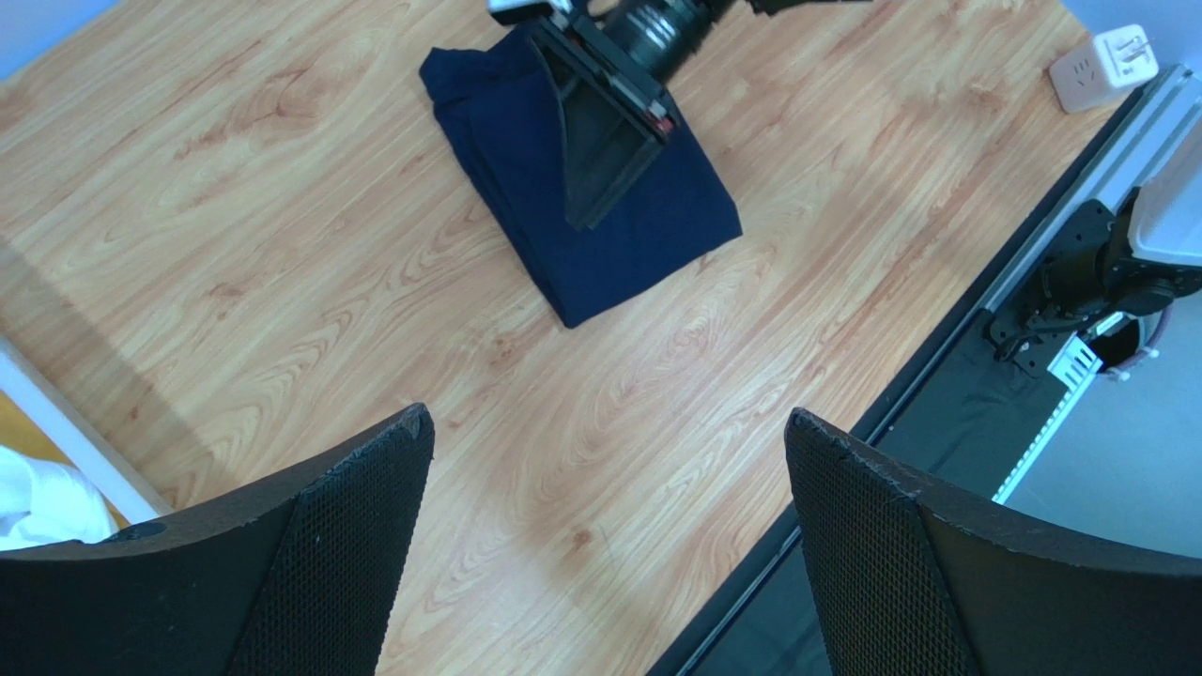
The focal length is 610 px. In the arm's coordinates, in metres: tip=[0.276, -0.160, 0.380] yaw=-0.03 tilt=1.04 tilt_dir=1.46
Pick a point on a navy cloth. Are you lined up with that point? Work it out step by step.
Navy cloth: pixel (673, 219)
Going straight down, the gripper lands at: (549, 437)
Offset right in the picture ≈ 0.106 m
Offset up in the picture ≈ 0.194 m
Picture right, in the arm's axes = (cos(yaw), sin(yaw)) = (cos(-0.03), sin(-0.03)) = (1.000, -0.030)
Picture up, in the arm's axes = (-sin(yaw), cos(yaw)) = (0.030, 1.000)
Move = offset right × picture right + offset up × picture up = 0.106 × (1.000, -0.030) + 0.194 × (0.030, 1.000) = (0.112, 0.191) m
Target = tip + move = (0.276, -0.160) + (0.112, 0.191) = (0.388, 0.031) m
Length of the move = √(0.112² + 0.191²) = 0.221 m
Lined up (within 0.02 m)? 0.221 ≥ 0.02, so no
